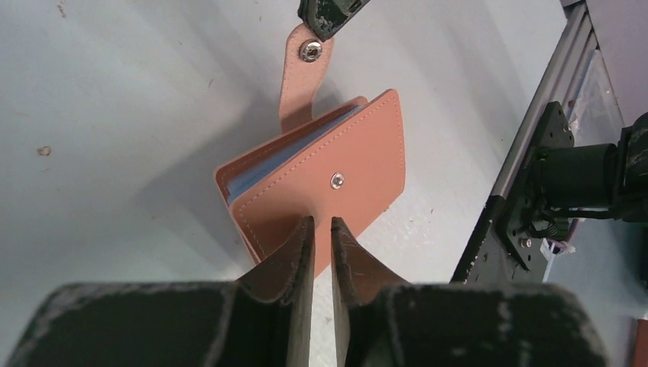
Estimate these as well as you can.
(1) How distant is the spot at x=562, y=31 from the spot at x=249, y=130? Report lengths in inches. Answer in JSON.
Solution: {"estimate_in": 18.4}
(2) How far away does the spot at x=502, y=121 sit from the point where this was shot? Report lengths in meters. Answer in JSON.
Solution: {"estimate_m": 0.329}
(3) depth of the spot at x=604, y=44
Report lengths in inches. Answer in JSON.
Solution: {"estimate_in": 19.7}
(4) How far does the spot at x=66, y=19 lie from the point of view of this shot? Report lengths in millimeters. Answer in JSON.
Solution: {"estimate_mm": 131}
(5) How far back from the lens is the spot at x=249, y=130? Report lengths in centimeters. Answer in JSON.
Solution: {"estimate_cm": 17.3}
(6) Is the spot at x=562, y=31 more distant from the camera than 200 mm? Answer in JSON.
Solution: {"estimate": true}
